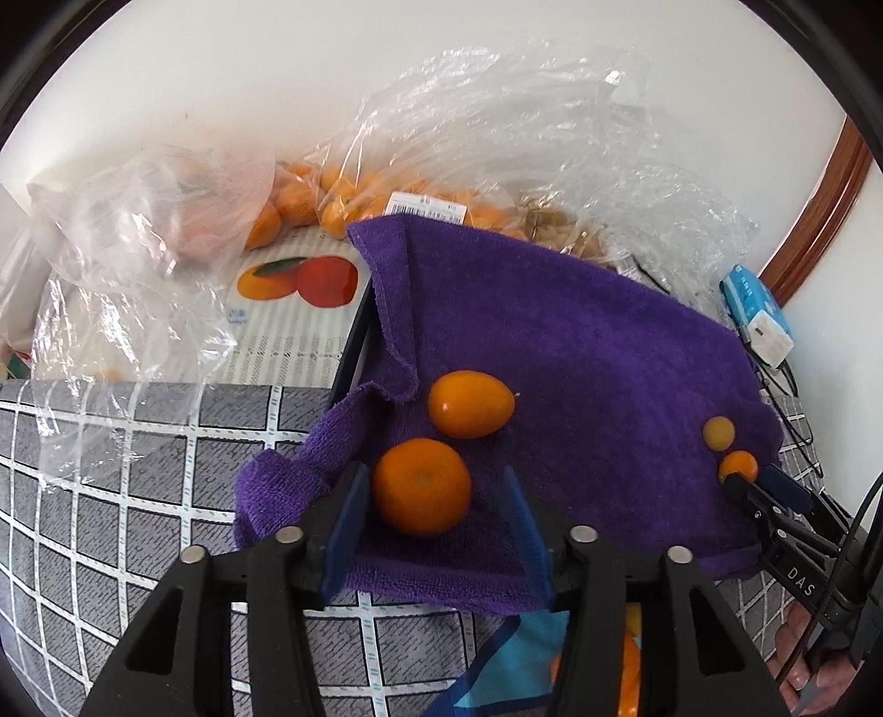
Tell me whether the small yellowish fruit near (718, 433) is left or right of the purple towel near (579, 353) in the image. Right.
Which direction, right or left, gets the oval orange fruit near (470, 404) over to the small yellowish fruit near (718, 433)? Right.
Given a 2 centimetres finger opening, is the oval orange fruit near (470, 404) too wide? Yes.
